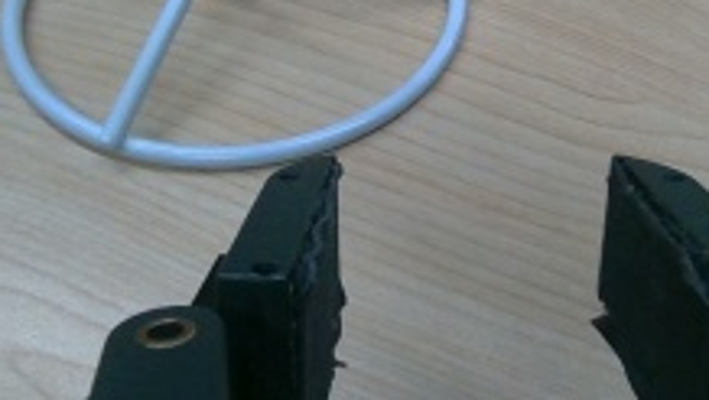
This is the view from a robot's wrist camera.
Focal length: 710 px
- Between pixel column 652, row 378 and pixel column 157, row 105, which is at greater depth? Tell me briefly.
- That would be pixel column 157, row 105.
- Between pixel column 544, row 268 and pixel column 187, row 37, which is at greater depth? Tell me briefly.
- That would be pixel column 187, row 37.
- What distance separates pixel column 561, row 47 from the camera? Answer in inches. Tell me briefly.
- It's about 7.9 inches away.
